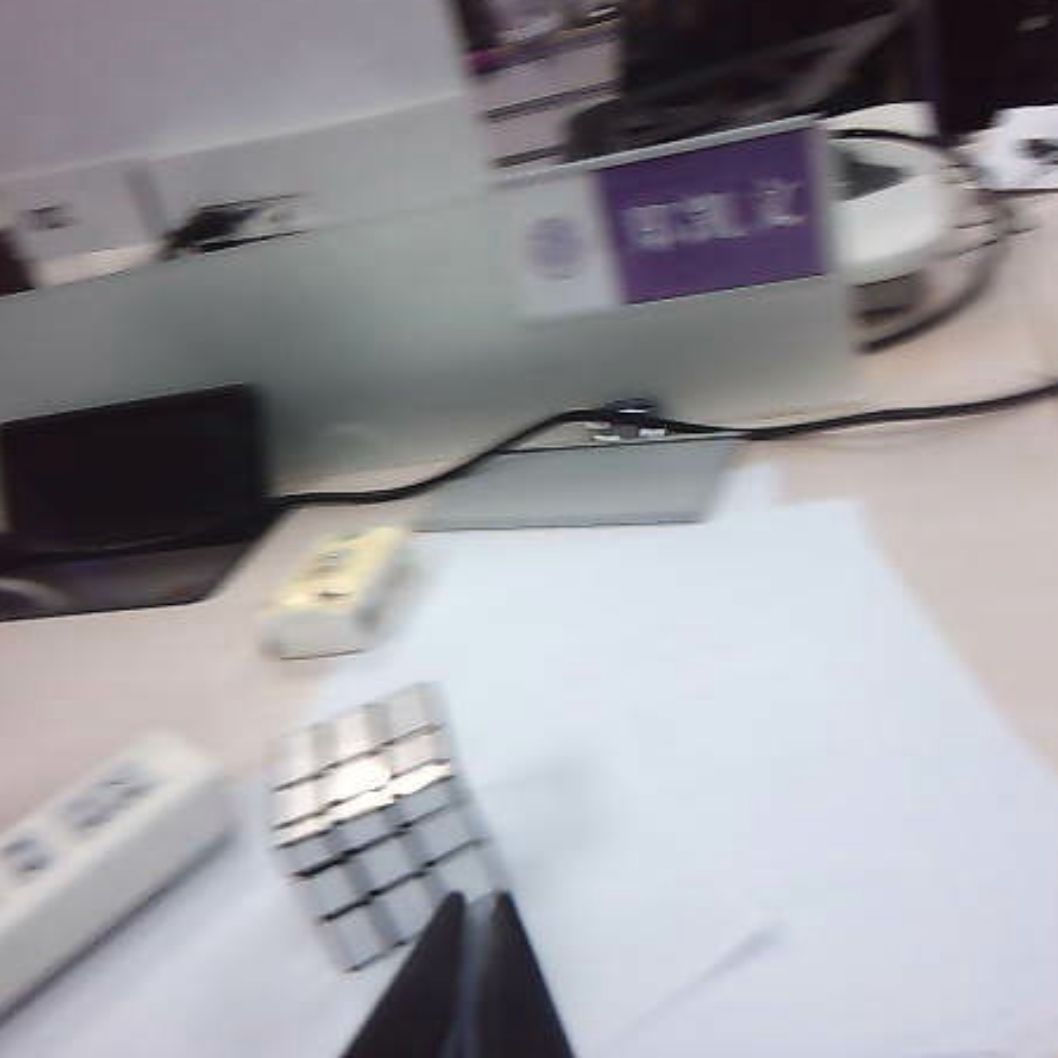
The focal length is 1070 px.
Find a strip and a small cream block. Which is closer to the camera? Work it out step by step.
Strip: at (10, 880), depth ≈ 39.1 cm
Small cream block: at (333, 592), depth ≈ 53.6 cm
Compare the depths: 39.1 < 53.6
Answer: strip
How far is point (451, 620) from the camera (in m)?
0.537
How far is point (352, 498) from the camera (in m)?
0.695
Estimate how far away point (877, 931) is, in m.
0.321
